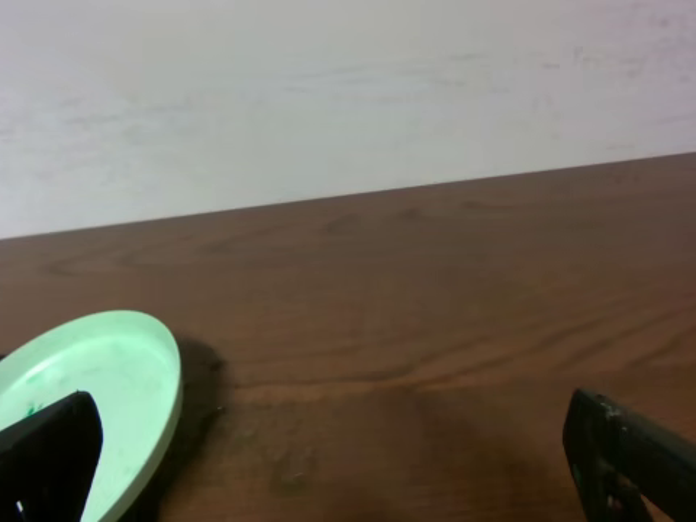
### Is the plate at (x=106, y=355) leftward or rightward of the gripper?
left

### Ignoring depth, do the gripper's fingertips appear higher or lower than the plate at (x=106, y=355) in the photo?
lower

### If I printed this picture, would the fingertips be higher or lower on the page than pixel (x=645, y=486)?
higher

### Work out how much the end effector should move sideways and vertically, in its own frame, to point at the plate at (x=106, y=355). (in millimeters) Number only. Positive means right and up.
(-160, -136)

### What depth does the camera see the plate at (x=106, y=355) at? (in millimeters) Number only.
343

